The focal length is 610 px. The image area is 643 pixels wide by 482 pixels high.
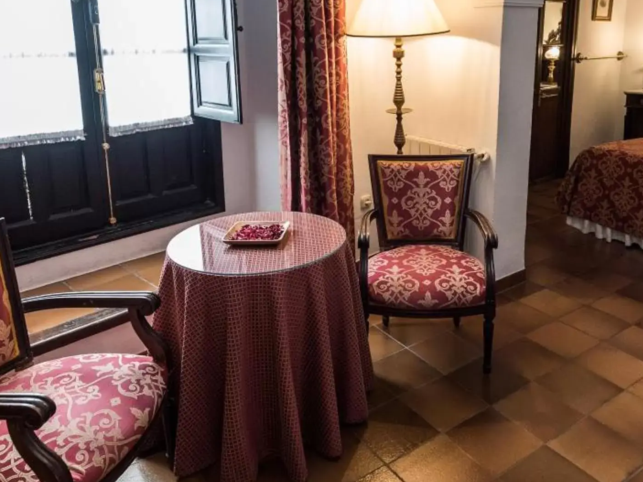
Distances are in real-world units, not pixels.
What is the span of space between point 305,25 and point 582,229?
245cm

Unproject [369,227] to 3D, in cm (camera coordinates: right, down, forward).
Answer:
(26, -8, 317)

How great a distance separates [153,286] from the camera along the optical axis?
3.39 metres

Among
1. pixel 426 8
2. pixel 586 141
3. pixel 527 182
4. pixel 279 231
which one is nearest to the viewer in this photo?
pixel 279 231

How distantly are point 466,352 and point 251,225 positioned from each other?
112 cm

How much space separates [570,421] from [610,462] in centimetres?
24

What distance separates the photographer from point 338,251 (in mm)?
2030

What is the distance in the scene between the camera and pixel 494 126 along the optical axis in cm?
294

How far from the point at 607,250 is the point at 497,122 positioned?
1452mm

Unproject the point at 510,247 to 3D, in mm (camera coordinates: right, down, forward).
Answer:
(1040, 32, 3234)

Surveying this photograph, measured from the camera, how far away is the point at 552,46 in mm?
5199

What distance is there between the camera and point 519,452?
201 cm

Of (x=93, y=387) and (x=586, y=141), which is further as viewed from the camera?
(x=586, y=141)

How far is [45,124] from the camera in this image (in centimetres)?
336

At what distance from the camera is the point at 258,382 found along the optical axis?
1.95 meters

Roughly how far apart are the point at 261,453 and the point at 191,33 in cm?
237

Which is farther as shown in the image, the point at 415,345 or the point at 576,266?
the point at 576,266

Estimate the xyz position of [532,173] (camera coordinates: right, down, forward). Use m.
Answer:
(1.99, -0.63, 5.46)

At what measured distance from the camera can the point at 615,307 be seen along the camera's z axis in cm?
298

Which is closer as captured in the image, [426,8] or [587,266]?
[426,8]

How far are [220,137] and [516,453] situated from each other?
2.64 m

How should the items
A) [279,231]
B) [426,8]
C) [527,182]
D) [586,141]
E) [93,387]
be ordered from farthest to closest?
[586,141] > [527,182] > [426,8] > [279,231] > [93,387]

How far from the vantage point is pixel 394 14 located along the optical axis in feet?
8.85
